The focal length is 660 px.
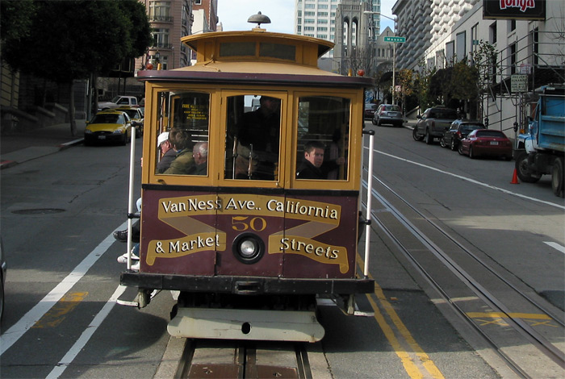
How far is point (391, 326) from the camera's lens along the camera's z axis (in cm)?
718

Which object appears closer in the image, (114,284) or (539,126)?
(114,284)

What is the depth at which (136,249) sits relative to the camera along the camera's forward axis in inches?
284

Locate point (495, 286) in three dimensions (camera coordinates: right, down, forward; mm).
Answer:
(2918, 1329, 8953)

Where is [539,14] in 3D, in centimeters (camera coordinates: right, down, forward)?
(1282, -875, 3266)

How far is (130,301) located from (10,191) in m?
11.3

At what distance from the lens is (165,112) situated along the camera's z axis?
5953 millimetres

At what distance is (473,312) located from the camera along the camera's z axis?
780 cm

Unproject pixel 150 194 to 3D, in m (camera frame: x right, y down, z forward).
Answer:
(-1.20, 0.05, 5.94)

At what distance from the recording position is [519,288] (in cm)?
888

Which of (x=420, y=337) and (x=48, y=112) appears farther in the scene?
(x=48, y=112)

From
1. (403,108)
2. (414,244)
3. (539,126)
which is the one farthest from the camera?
(403,108)

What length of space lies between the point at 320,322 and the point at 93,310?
8.54ft

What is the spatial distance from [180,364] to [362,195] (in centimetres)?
1099

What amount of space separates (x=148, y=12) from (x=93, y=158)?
5913 cm

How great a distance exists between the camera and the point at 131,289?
7992 mm

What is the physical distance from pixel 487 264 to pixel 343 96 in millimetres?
5275

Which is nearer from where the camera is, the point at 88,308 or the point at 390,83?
the point at 88,308

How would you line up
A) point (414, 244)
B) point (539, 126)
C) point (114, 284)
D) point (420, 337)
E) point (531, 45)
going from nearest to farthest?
point (420, 337), point (114, 284), point (414, 244), point (539, 126), point (531, 45)

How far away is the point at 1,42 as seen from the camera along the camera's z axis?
24.6 meters

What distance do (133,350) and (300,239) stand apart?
6.38 feet

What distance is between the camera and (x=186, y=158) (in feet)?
19.7

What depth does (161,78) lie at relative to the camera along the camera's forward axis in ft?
19.2
